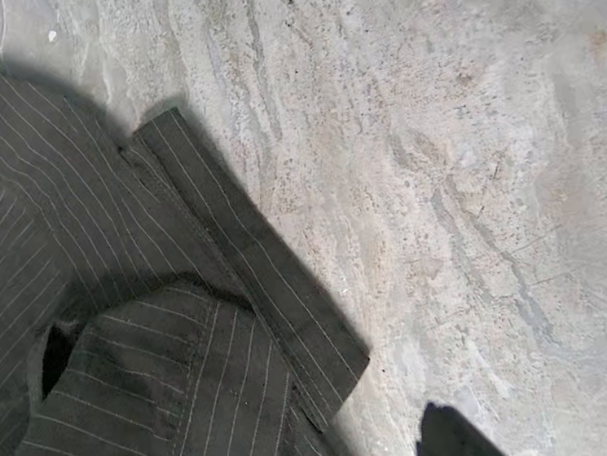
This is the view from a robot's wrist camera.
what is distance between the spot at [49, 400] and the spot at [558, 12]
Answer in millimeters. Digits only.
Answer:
297
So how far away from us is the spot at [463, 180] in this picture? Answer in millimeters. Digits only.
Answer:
270
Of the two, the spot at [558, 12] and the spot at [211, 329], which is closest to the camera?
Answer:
spot at [558, 12]
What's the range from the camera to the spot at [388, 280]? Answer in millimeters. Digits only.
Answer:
290
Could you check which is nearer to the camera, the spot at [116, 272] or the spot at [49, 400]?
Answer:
spot at [49, 400]
